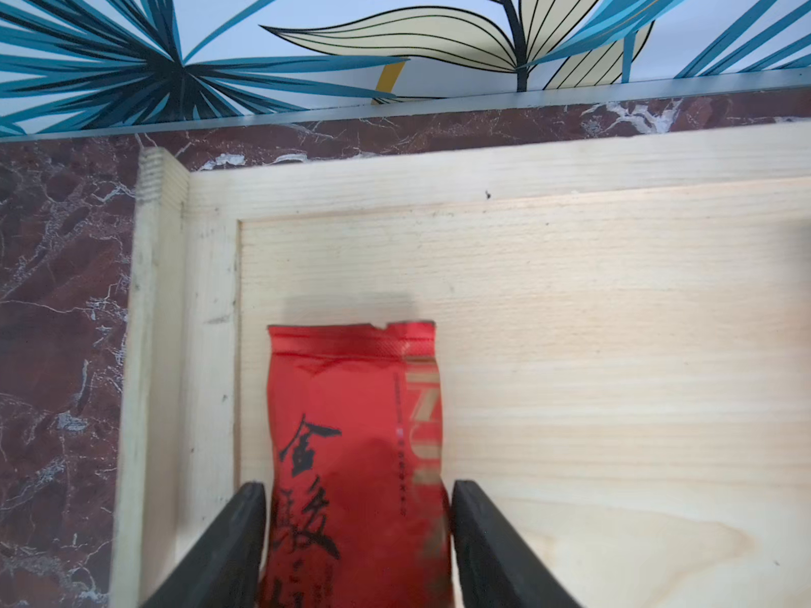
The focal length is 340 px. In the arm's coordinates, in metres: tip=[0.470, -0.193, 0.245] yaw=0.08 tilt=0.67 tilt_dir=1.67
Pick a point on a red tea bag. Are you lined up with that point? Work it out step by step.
Red tea bag: at (360, 505)
Where the gripper would land if it went straight down: (357, 495)
Gap right in the image ≈ 0.001 m
Gap up in the image ≈ 0.003 m
Image right, in the arm's axes = (cos(yaw), sin(yaw)) = (cos(0.08), sin(0.08)) = (0.997, 0.080)
Image up, in the arm's axes = (-sin(yaw), cos(yaw)) = (-0.080, 0.997)
Move = gap right * image right + gap up * image up = 0.001 * (0.997, 0.080) + 0.003 * (-0.080, 0.997) = (0.001, 0.003) m
New position = tip + move = (0.470, -0.193) + (0.001, 0.003) = (0.471, -0.190) m
Distance to move = sqrt(0.001^2 + 0.003^2) = 0.003 m
Lined up (within 0.02 m)? 0.003 < 0.02, so yes
